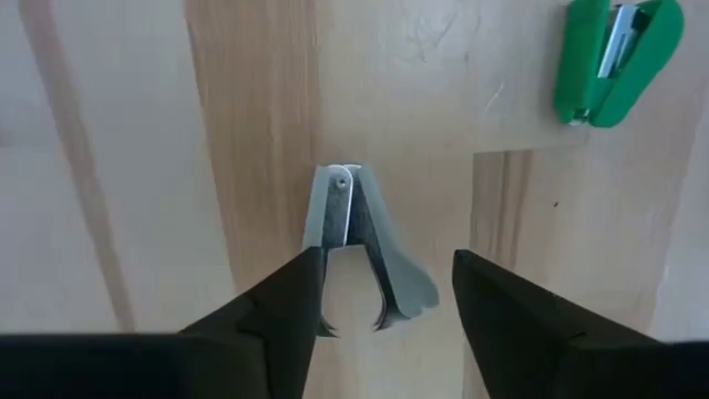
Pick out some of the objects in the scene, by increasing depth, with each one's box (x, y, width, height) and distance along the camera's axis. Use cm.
green stapler: [555, 0, 129, 127]; 10.8 cm
metal staple remover: [302, 164, 137, 166]; 11.3 cm

